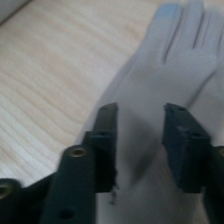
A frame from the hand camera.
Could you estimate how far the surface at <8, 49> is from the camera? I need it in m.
0.201
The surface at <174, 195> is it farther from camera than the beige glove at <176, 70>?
nope
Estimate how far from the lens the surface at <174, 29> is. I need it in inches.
6.6
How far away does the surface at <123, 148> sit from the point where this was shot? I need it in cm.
12.4
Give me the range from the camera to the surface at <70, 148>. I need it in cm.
7.4
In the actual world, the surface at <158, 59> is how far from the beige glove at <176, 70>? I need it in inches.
0.7
